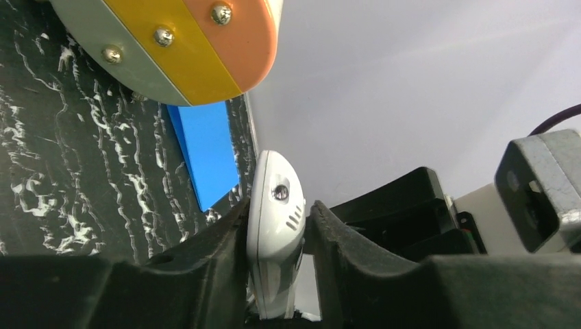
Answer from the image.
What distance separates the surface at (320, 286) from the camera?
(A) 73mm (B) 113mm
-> B
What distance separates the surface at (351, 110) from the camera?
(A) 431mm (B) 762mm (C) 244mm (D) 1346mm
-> B
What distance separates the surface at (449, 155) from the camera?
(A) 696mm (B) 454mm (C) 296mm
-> A
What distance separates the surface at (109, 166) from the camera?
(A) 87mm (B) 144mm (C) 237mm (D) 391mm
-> D
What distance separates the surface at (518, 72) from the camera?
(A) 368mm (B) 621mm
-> B
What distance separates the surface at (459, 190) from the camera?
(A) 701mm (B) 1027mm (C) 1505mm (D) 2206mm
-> A
